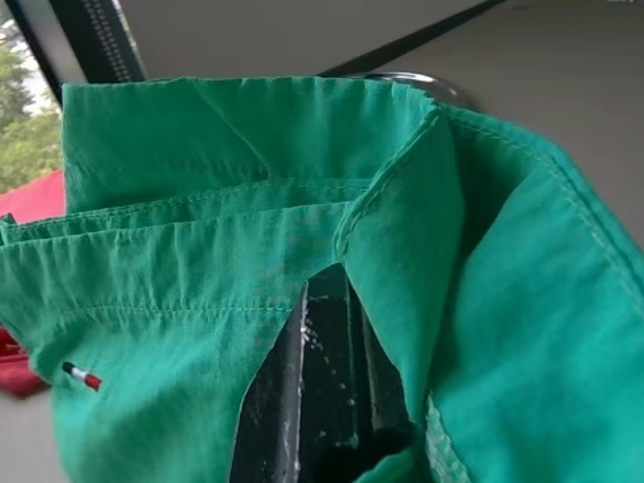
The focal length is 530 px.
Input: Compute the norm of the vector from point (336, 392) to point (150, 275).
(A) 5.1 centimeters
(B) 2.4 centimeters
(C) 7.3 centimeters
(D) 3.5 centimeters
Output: (C) 7.3 centimeters
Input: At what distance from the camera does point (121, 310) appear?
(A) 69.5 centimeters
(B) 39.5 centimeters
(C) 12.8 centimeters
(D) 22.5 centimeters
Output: (C) 12.8 centimeters
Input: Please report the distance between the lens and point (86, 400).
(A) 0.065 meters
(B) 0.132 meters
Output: (B) 0.132 meters
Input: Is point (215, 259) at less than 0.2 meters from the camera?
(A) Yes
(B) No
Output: (A) Yes
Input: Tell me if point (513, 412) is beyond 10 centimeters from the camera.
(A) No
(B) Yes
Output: (A) No
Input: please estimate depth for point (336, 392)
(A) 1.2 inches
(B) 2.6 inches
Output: (B) 2.6 inches
